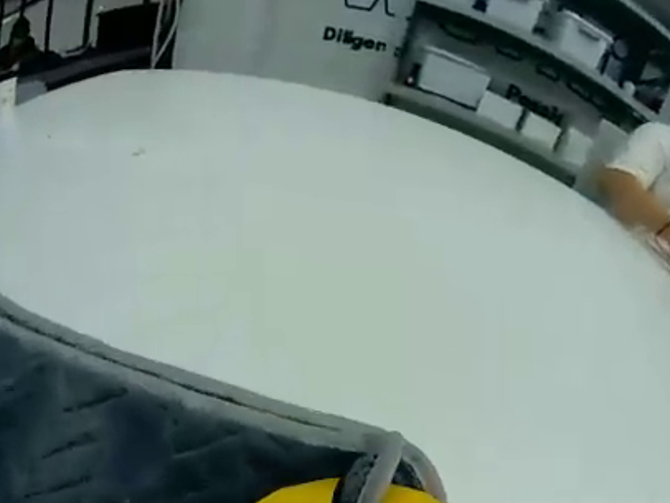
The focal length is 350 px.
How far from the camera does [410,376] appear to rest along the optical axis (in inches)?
6.34

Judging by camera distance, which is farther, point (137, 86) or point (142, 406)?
point (137, 86)

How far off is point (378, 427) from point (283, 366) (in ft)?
0.168

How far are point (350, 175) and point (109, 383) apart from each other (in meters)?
0.288

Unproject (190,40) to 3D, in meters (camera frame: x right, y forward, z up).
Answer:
(-1.083, 2.180, 1.697)

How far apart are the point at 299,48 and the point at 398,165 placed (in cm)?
229.3

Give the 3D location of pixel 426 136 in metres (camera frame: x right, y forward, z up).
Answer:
(0.165, 0.608, 0.219)

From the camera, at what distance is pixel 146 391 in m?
0.123

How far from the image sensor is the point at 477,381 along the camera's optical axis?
16.7cm

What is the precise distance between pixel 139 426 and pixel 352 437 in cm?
8.8

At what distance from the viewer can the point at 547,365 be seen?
0.622ft

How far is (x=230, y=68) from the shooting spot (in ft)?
7.531

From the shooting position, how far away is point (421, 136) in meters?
0.591

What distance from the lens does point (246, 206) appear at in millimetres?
260

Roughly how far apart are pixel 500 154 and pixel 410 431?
0.728 m

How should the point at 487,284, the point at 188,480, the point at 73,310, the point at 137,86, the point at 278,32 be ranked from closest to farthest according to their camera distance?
the point at 188,480 → the point at 73,310 → the point at 487,284 → the point at 137,86 → the point at 278,32

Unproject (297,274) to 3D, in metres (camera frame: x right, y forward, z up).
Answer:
(-0.022, 0.206, -0.014)

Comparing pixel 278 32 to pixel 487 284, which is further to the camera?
pixel 278 32

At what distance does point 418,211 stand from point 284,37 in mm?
2449

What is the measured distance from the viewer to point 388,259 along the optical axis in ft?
0.790

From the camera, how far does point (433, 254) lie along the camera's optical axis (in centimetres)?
26.1

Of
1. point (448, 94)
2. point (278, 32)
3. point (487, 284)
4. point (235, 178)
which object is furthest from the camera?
point (278, 32)

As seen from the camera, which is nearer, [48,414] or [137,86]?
[48,414]
